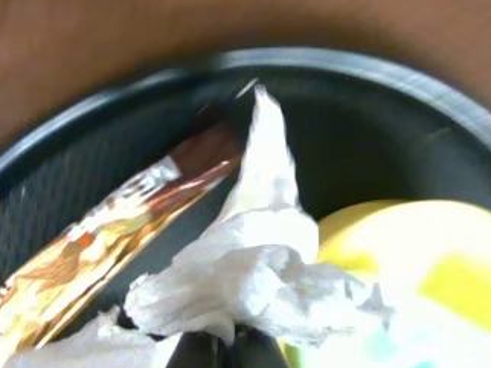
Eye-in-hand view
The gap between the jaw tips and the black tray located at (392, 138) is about 17.6 centimeters.
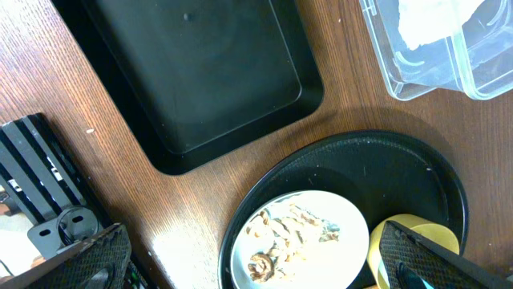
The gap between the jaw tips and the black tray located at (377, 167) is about 29.4 centimeters.
